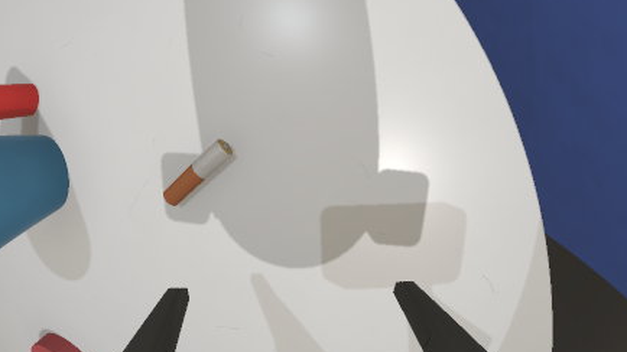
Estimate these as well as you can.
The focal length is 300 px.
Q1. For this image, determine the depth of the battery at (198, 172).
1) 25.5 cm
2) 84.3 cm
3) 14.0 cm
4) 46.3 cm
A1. 3) 14.0 cm

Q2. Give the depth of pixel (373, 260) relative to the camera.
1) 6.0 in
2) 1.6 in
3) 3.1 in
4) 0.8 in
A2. 1) 6.0 in

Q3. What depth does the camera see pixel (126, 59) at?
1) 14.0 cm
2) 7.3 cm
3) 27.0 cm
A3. 1) 14.0 cm

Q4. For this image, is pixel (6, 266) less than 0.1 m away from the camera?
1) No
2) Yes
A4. 1) No

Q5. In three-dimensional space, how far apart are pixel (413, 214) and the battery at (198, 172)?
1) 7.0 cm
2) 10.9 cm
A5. 2) 10.9 cm

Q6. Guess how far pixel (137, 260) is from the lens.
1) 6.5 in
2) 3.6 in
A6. 1) 6.5 in

